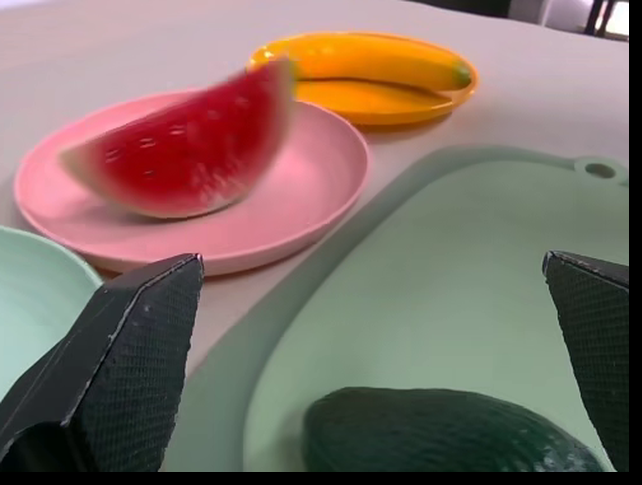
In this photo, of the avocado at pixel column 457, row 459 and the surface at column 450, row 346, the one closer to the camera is the avocado at pixel column 457, row 459.
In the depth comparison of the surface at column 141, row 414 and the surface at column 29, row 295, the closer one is the surface at column 141, row 414.
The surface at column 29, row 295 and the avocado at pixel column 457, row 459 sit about 190 millimetres from each other.
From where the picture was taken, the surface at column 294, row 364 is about 196 millimetres away.
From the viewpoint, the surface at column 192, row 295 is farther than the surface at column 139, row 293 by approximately 22 millimetres.
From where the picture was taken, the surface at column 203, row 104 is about 257 millimetres away.
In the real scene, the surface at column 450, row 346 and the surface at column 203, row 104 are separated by 167 millimetres, point to point.
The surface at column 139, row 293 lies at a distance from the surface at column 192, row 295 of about 23 millimetres.
